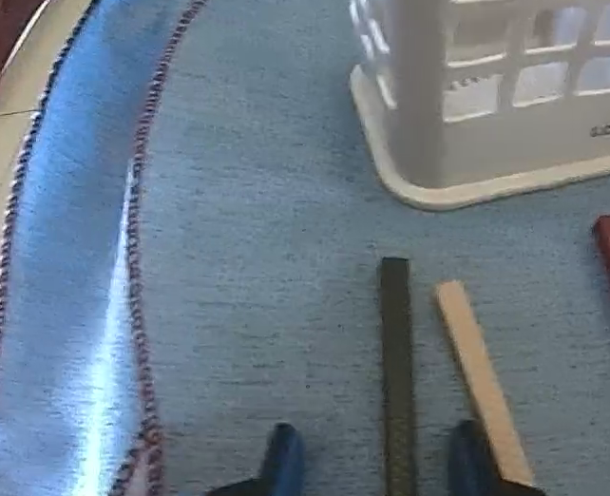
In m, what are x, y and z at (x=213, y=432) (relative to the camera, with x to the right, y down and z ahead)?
(-0.020, 0.039, 0.120)

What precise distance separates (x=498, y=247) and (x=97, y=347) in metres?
0.098

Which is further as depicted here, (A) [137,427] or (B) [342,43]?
(B) [342,43]

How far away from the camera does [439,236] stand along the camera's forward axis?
0.456ft

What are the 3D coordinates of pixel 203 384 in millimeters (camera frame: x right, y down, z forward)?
(-23, 29, 125)

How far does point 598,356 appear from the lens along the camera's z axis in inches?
4.64

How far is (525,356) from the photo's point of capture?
0.121m

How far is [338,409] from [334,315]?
22 mm

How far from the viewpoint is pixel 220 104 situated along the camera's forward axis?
0.165 metres

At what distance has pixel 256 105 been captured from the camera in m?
0.163

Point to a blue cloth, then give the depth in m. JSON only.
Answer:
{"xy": [246, 219], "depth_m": 0.145}

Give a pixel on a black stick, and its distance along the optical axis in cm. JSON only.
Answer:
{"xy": [398, 409], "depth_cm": 11.6}

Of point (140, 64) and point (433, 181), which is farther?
point (140, 64)

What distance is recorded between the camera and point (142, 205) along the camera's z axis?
0.149 metres

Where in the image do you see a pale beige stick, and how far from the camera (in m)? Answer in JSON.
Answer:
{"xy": [479, 361], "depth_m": 0.118}

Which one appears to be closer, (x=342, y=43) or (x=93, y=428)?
(x=93, y=428)

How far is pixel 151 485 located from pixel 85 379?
0.097ft

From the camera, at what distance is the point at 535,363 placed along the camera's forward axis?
4.71 inches

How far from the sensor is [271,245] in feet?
0.462
